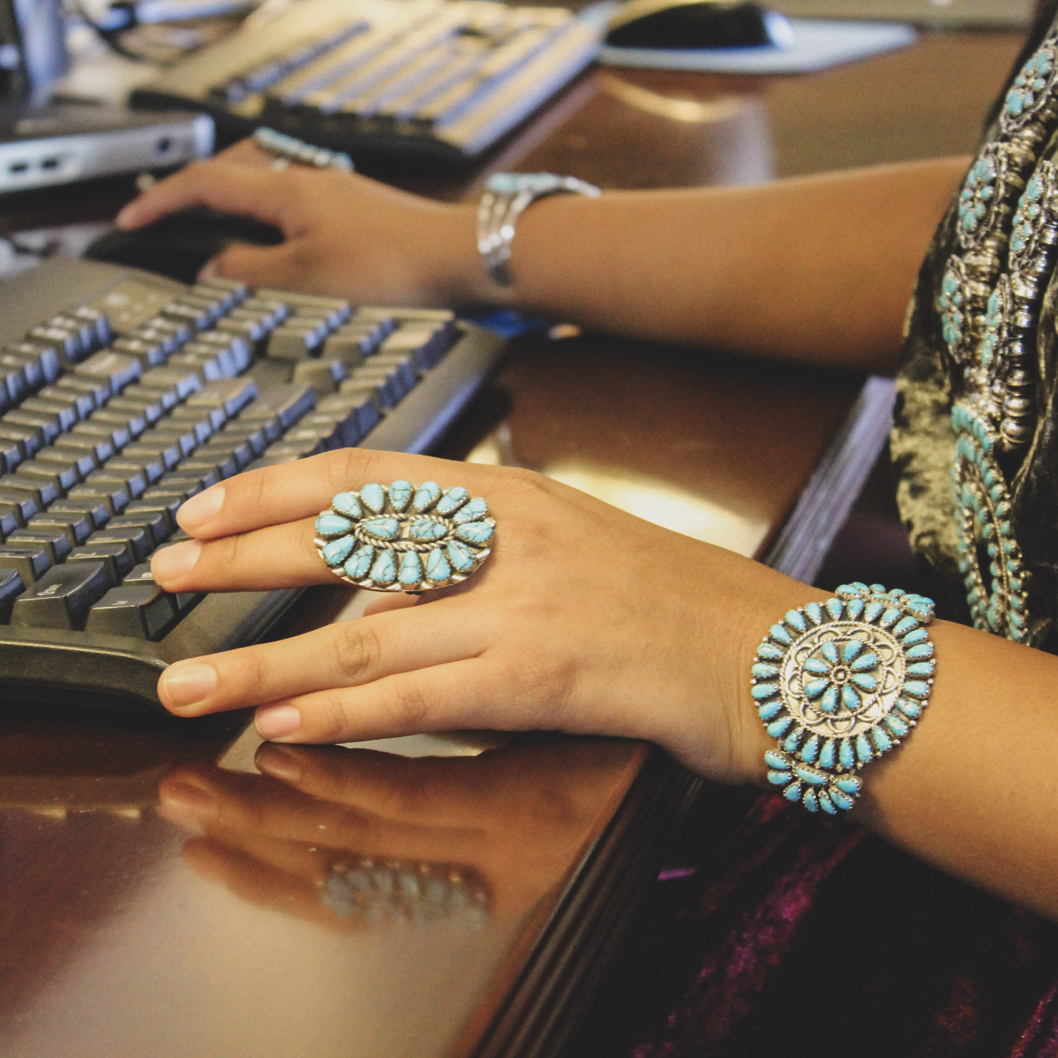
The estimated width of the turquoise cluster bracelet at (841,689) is 61 millimetres.
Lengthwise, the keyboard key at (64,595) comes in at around 29 millimetres.
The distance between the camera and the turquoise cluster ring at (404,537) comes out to 562 millimetres.
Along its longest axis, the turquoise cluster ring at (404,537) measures 46 millimetres.
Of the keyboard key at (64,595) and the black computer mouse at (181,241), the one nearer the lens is the keyboard key.
